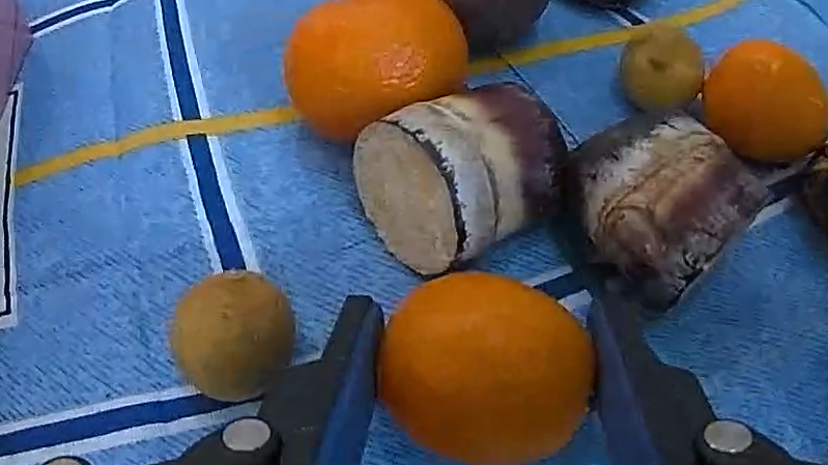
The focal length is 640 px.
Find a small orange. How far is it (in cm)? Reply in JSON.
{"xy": [482, 369], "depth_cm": 9.9}
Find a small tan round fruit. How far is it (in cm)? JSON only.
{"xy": [234, 322], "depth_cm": 11.3}
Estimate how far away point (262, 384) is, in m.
0.115
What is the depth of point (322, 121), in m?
0.154
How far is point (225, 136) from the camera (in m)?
0.165
